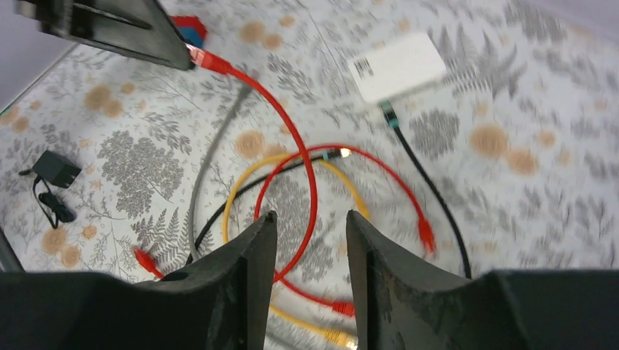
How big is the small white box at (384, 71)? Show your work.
True size ~ 10.3 cm
Edge pixels: (356, 83), (437, 51)
Size in pixels = sqrt((437 - 356)**2 + (83 - 51)**2) = 87 px
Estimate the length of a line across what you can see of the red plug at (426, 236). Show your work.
True size ~ 3.6 cm
Edge pixels: (421, 219), (431, 252)
Size in pixels = sqrt((431 - 421)**2 + (252 - 219)**2) = 34 px
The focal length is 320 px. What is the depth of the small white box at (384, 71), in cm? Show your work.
Depth = focal length * true size / size in pixels = 320 * 10.3 / 87 = 37.9 cm
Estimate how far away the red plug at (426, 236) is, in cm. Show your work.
Depth = focal length * true size / size in pixels = 320 * 3.6 / 34 = 33.9 cm
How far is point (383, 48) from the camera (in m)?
0.39
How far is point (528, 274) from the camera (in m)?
0.03
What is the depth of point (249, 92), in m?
0.44
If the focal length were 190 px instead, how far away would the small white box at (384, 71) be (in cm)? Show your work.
Depth = focal length * true size / size in pixels = 190 * 10.3 / 87 = 22.5 cm
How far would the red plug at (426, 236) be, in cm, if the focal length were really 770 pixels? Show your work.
Depth = focal length * true size / size in pixels = 770 * 3.6 / 34 = 81.5 cm
